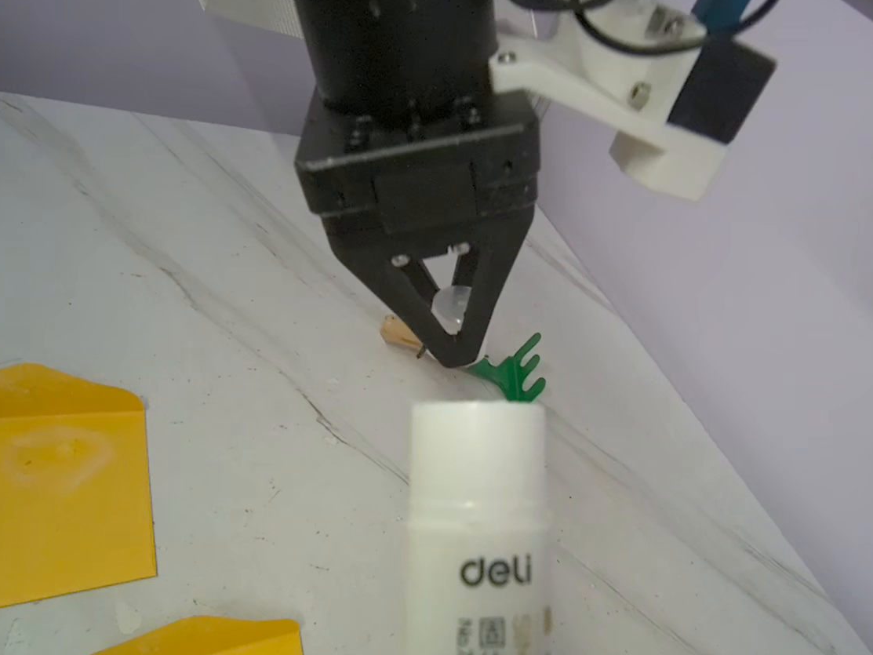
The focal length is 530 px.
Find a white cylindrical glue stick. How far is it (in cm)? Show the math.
Pixel: (478, 516)
Endpoints: (405, 644), (544, 644)
Size in the image = 544 - 405 = 139 px
Actual size ≈ 2.1 cm
Depth = focal length * actual size / size in the image = 530 * 2.1 / 139 = 8.0 cm
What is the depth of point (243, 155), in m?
0.567
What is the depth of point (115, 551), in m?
0.302
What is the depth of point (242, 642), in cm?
29.9
